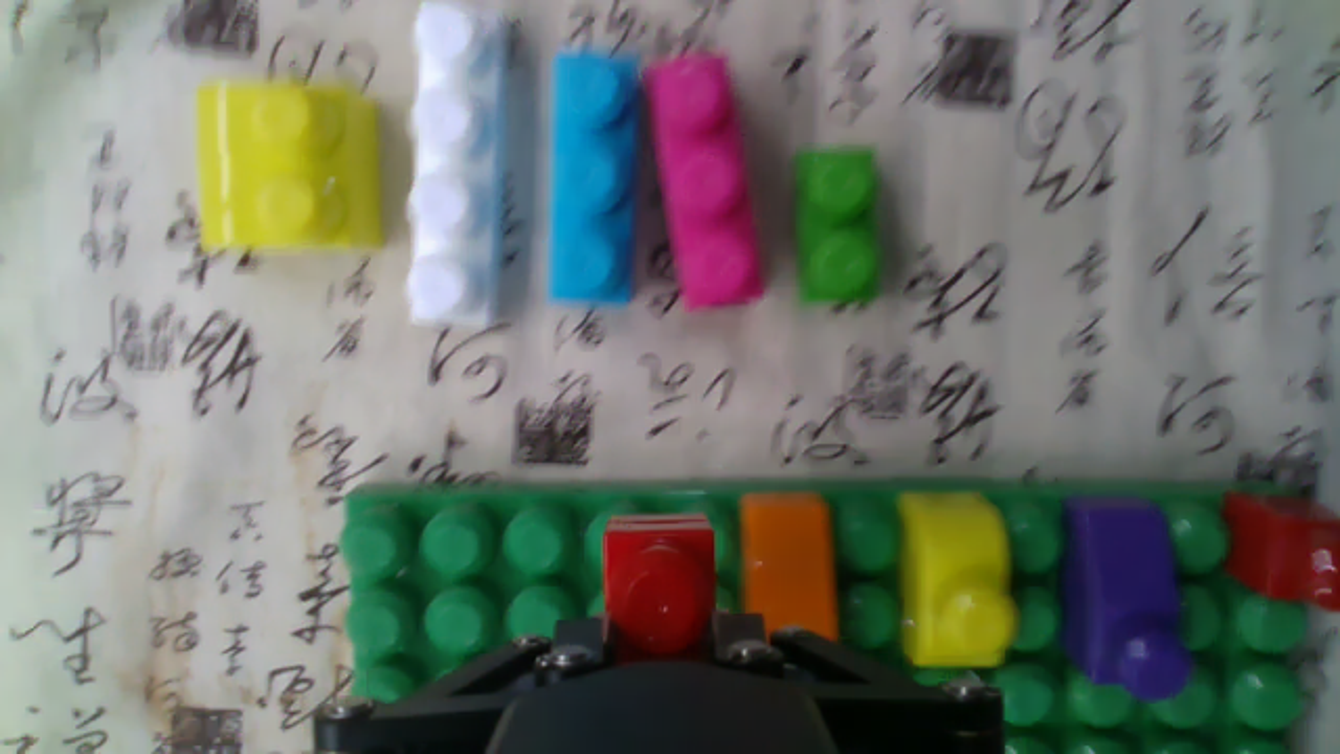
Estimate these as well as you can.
In a NumPy image array indexed as img[row, col] with row 0 at the top, is the row index of the orange brick at (x=784, y=516) larger than that of the pink brick at (x=696, y=122)? Answer: Yes
Which way should I push the blue brick at (x=593, y=206) to get it farther from the green block at (x=840, y=254): left or right, from the camera's view? Answer: Left
Would a gripper moving from the blue brick at (x=593, y=206) to the green block at (x=840, y=254) need to go rightward in the frame? Answer: Yes
